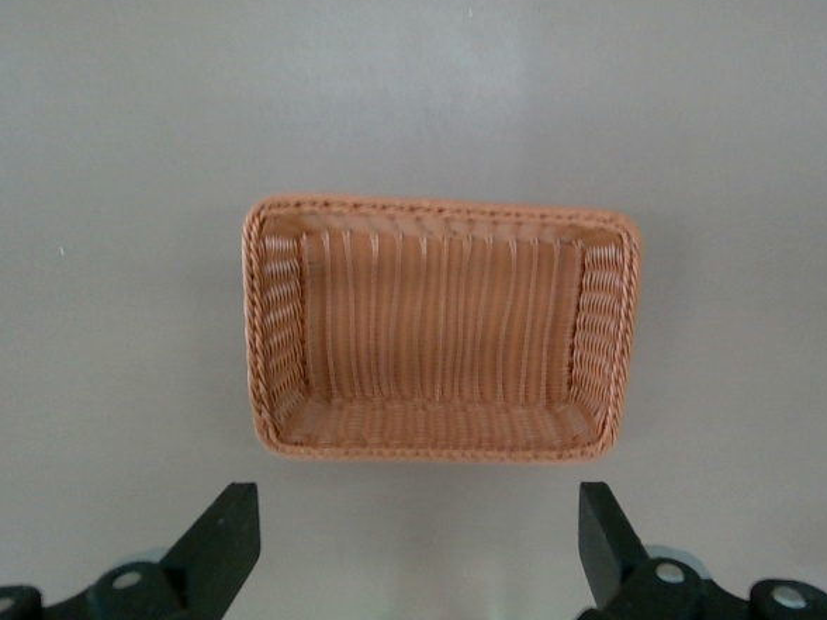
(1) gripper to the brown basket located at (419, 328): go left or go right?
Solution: Left, I think.
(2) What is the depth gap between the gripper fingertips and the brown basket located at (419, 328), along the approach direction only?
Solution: About 380 millimeters.
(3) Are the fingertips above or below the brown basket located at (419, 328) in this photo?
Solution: The fingertips appear below the brown basket located at (419, 328) in the photo.
